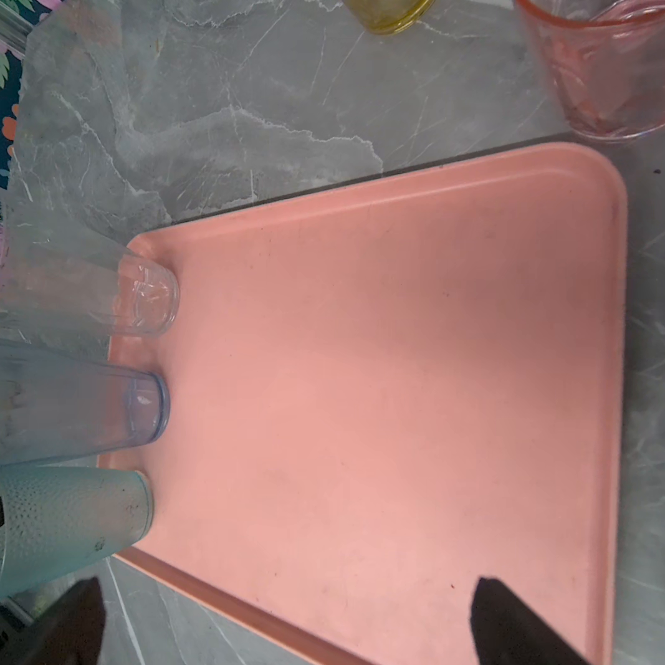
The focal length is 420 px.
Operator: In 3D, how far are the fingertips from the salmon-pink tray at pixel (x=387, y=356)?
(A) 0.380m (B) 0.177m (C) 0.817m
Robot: (B)
